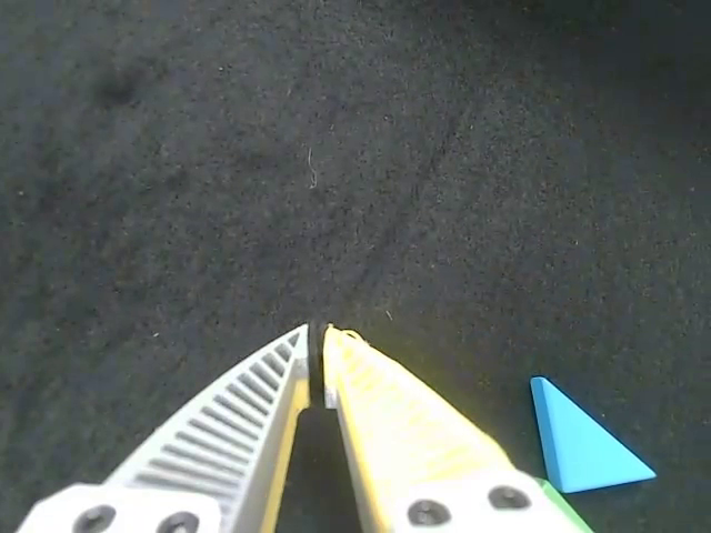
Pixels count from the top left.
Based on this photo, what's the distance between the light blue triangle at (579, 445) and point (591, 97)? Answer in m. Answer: roughly 0.131 m
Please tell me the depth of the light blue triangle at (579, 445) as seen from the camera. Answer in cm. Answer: Around 15.1 cm.
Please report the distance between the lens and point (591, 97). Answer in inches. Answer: Estimated at 7.8 in.
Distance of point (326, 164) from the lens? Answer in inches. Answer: Around 6.7 in.
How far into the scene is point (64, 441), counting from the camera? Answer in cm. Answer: 13.3 cm or so.
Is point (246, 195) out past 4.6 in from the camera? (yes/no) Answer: Yes
